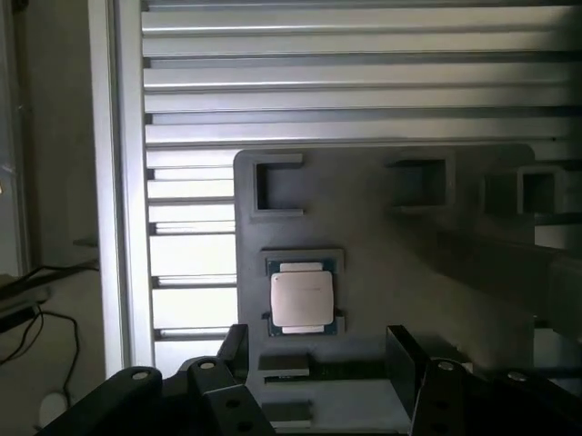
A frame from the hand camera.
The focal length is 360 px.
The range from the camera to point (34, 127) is 105.0 cm.
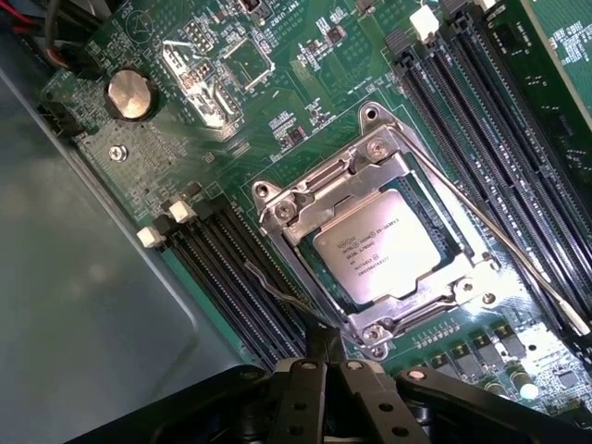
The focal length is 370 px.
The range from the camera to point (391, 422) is 7.6 cm.
